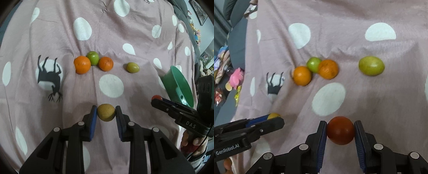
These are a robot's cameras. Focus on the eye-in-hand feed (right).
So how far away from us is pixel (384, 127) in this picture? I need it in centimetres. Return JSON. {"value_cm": 13.5}
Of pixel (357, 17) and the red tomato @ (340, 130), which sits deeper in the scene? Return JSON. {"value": "pixel (357, 17)"}
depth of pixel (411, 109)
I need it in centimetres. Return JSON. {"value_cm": 11.4}
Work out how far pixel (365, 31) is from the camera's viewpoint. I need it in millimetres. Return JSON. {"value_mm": 238}
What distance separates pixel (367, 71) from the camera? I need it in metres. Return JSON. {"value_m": 0.191}
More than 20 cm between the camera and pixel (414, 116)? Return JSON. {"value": false}
